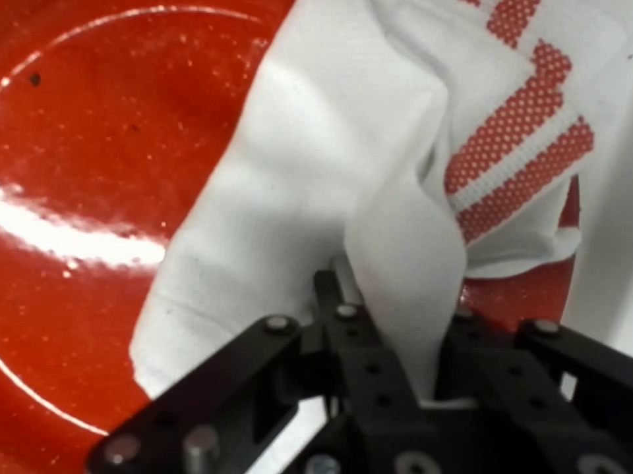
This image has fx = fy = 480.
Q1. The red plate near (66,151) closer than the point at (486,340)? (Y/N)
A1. N.

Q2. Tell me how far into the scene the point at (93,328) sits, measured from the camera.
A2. The depth is 18.0 cm.

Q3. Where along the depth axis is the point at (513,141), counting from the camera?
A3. Looks like 14.3 cm.

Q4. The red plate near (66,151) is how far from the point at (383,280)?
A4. My estimate is 11.4 cm.

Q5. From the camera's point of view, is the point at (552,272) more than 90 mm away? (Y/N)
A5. Y.

